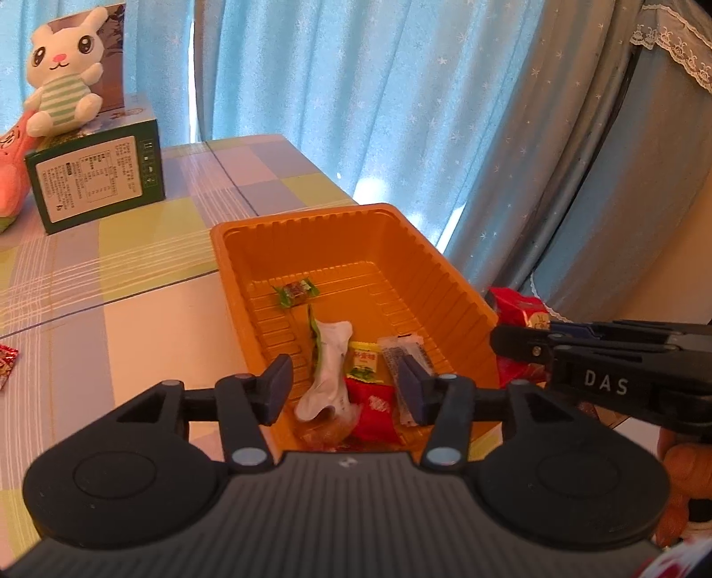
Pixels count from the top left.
Looking through the camera, the spot at [580, 357] is about 111mm away.
Between the spot at [376, 82] and the spot at [82, 419], the one lying at greater depth is the spot at [376, 82].
Looking at the spot at [346, 43] and the spot at [459, 114], what sits nearer the lens is the spot at [346, 43].
The depth of the spot at [467, 391] is 89mm.
The spot at [588, 238] appears at a camera distance of 852mm.
